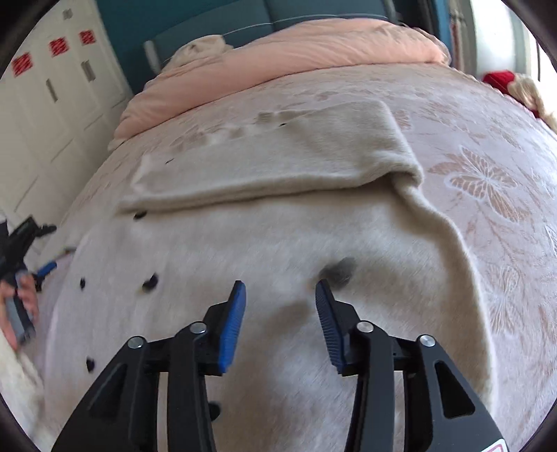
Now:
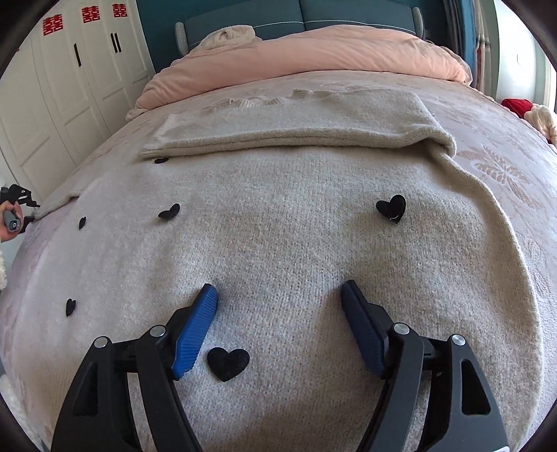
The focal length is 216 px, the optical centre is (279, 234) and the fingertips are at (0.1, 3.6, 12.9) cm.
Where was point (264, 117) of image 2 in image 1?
[227, 158]
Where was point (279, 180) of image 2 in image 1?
[237, 245]
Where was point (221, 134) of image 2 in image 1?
[186, 188]
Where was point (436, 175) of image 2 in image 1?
[399, 216]
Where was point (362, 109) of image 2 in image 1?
[324, 137]
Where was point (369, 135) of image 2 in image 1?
[323, 180]
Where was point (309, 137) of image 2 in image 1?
[265, 189]
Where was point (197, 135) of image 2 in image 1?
[167, 186]
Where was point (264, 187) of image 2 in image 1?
[224, 253]
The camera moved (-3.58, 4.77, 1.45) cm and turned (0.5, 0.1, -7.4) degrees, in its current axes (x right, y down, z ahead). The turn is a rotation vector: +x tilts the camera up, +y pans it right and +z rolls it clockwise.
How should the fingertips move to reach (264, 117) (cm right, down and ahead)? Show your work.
Same point in image 1: (227, 158)
Lens distortion: too large to triangulate
Estimated depth ≈ 25.6 cm
Right of the camera ≈ -2.0 cm
Down from the camera ≈ -15.5 cm
Offset = (right, down, depth) - fingertips = (-2.0, -15.5, 25.6) - (0.1, 3.6, 12.9) = (-2.1, -19.1, 12.7) cm
Is that point where the fingertips would close? no
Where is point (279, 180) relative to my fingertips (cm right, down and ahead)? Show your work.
Same point in image 1: (237, 245)
Lens distortion: small
With the camera's turn undone = (237, 245) rotated by (-0.5, -0.1, 7.4) degrees = (235, 241)
Shift in y = 241 - 180 = 61 px
Pixels from centre = 241 - 234 = 7 px
Depth = (focal length × move down - pixels from centre × move ahead) / shift = (216 × 4.77 - 7 × 1.45) / 61 = (1030.32 - 10.15) / 61 = 1020.17 / 61 = 16.7 cm
Right of the camera = (x - centre x) × depth / focal length = (279 - 279) × 16.7 / 216 = 0.0 cm
Down from the camera = (y - centre y) × depth / focal length = (180 - 234) × 16.7 / 216 = -4.2 cm
Offset = (right, down, depth) - fingertips = (0.0, -4.2, 16.7) - (0.1, 3.6, 12.9) = (-0.1, -7.8, 3.8) cm
Is that point where the fingertips would close? no
